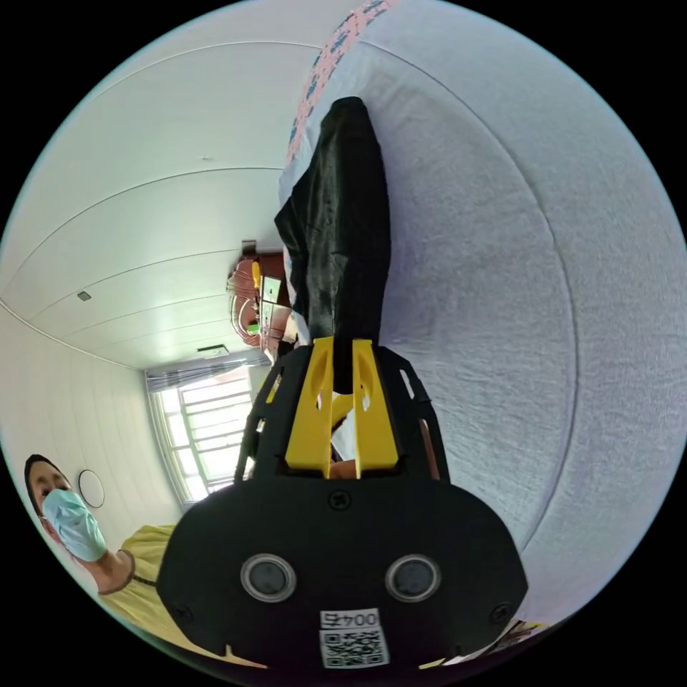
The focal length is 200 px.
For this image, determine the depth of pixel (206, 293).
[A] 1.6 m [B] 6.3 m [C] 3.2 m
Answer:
A
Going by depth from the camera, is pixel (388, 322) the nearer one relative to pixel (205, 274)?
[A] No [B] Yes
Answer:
B
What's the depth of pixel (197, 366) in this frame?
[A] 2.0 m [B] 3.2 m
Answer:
B
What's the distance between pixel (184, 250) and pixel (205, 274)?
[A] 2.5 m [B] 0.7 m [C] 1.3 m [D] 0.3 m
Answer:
D
